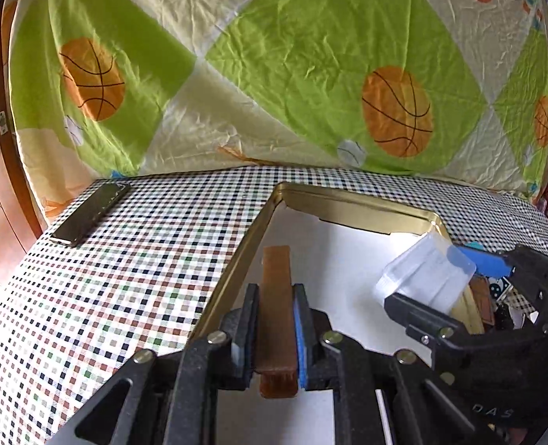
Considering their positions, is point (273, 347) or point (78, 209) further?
point (78, 209)

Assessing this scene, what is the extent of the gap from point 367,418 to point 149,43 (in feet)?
1.447

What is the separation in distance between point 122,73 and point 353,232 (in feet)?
1.360

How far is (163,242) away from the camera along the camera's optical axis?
0.259 metres

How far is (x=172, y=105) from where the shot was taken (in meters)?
0.326

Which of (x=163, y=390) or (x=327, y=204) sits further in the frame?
(x=327, y=204)

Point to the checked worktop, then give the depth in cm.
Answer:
(132, 261), 23.0 cm

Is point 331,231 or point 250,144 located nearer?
point 331,231

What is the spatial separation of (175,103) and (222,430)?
0.406m

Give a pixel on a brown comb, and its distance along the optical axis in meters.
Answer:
[276,276], 0.121 meters

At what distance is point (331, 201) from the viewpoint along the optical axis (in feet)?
0.891

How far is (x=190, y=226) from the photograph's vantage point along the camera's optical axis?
28.5 cm

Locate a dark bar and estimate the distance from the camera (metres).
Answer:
(91, 214), 0.290 metres

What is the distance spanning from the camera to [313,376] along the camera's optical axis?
62 millimetres

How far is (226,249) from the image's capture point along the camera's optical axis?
25.5cm

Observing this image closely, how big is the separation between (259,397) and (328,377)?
0.097 metres

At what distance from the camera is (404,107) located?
32.7cm

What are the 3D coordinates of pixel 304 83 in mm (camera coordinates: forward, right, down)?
(313, 44, -206)

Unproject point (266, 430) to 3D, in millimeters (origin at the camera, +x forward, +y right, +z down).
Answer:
(107, -5, 128)

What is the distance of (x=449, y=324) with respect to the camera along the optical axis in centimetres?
8.5
